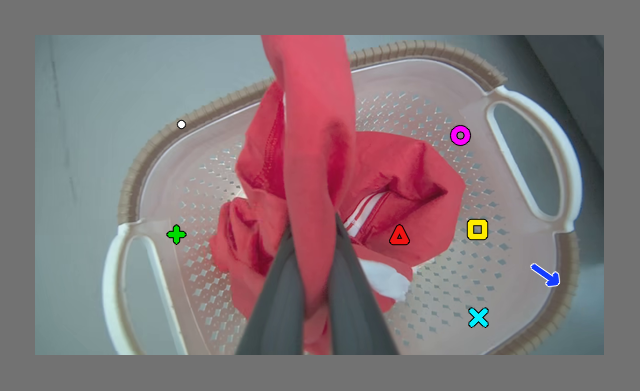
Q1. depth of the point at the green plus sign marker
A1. Around 185 mm.

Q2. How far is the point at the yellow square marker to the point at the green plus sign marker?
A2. Around 274 mm.

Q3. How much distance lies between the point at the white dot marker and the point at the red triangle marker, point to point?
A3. Around 188 mm.

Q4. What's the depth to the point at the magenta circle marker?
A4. Around 196 mm.

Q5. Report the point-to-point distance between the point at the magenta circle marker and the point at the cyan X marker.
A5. Around 152 mm.

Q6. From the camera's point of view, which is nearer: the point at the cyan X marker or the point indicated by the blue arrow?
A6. The point indicated by the blue arrow.

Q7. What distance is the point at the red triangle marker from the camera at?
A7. Around 189 mm.

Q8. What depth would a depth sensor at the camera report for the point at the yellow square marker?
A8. Around 210 mm.

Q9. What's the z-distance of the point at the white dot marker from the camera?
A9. Around 151 mm.

